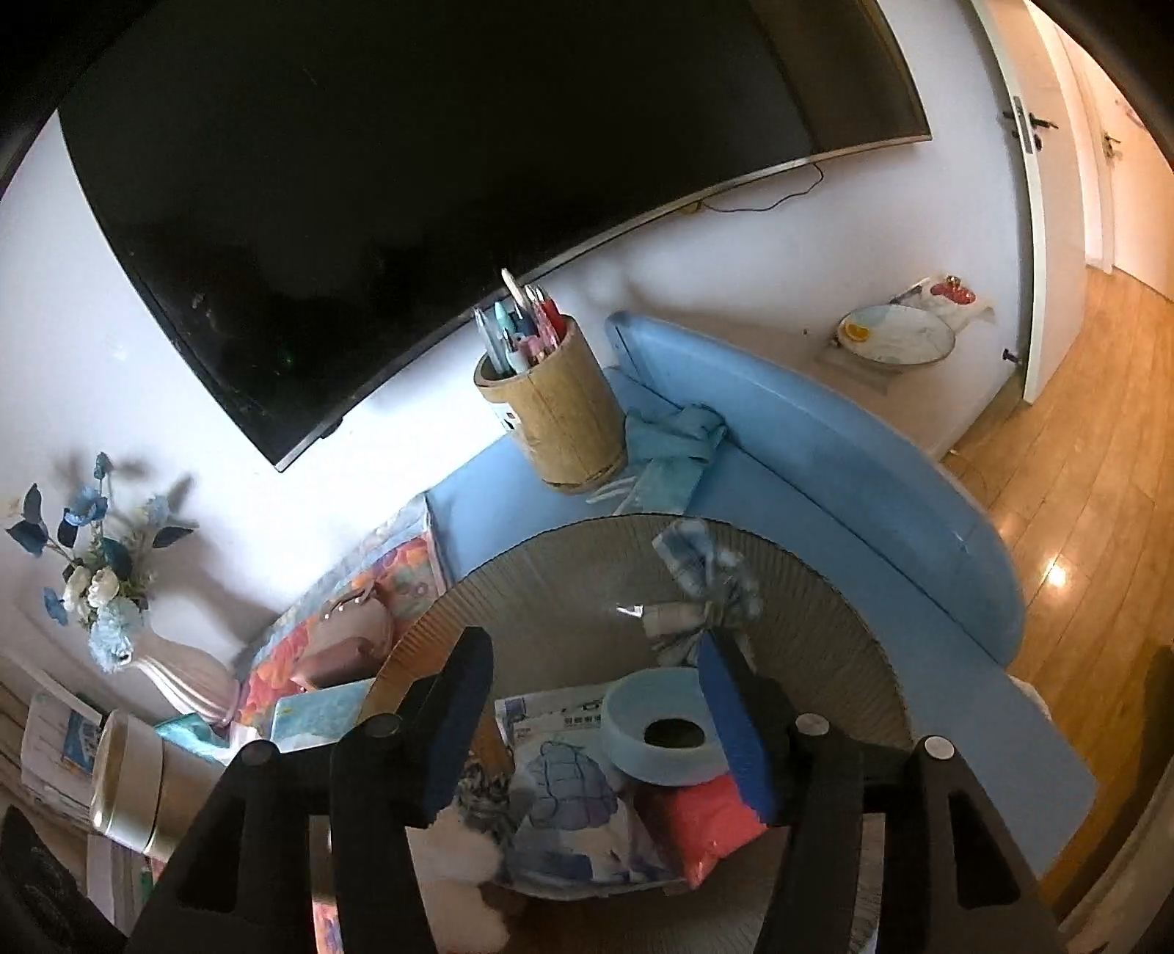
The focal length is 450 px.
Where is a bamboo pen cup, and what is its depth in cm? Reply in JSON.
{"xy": [560, 409], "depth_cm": 33.4}
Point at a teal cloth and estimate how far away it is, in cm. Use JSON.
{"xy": [674, 445], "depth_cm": 33.9}
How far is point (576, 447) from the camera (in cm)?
35.8
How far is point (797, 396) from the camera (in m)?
0.240
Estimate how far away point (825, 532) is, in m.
0.262
